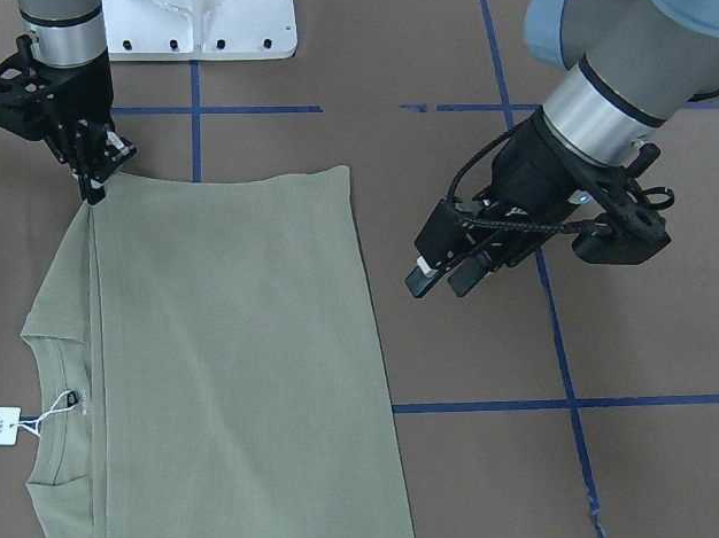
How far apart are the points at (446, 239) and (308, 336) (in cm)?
27.8
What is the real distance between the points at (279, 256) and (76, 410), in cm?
28.3
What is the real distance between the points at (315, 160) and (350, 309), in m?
0.208
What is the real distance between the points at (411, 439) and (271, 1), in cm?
61.4
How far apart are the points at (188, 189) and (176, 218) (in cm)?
4.3
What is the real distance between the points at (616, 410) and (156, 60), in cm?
69.1
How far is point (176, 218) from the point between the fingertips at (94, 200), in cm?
9.4
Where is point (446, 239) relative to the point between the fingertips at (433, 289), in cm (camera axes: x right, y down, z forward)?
-1.1, -3.7, -9.2
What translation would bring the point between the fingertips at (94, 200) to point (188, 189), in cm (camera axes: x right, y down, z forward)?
10.4, -1.7, 3.4
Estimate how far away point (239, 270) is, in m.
0.898
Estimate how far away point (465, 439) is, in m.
0.838
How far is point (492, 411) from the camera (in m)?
0.851
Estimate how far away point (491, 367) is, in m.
0.873
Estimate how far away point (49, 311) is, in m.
0.866
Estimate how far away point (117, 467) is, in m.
0.797
